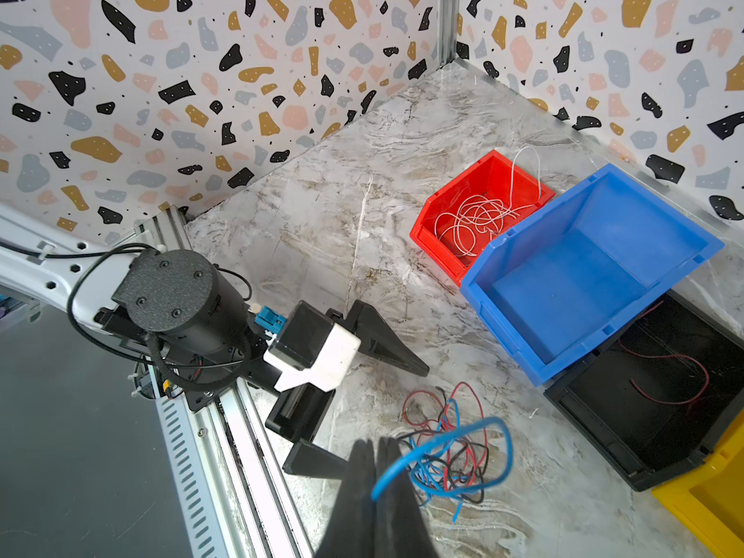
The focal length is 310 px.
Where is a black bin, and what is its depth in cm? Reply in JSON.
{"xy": [654, 440], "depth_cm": 36.4}
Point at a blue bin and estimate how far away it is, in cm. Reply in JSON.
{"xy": [580, 266], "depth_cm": 47.4}
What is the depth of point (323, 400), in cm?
27.4
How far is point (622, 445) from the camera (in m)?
0.34
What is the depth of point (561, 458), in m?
0.37
